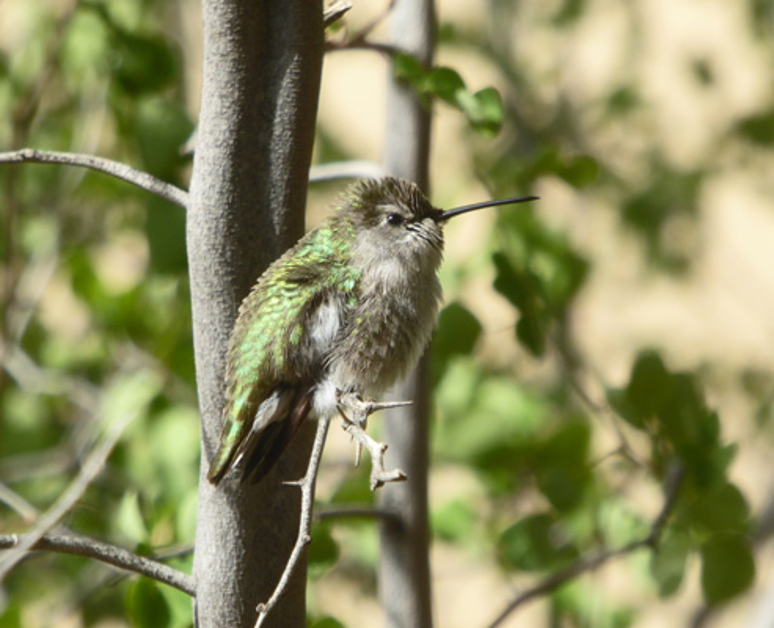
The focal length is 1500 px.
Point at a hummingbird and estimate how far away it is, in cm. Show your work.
Location: (333, 319)
Opposite edges: (208, 476), (427, 200)
Span in the image = sqrt((427 - 208)**2 + (476 - 200)**2) = 352 px
True span ~ 6.3 cm
Distance = focal length * true span / span in the image = 1500 * 6.3 / 352 = 26.8 cm
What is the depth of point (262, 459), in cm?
25.6
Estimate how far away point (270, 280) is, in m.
0.253
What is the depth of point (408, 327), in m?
0.276
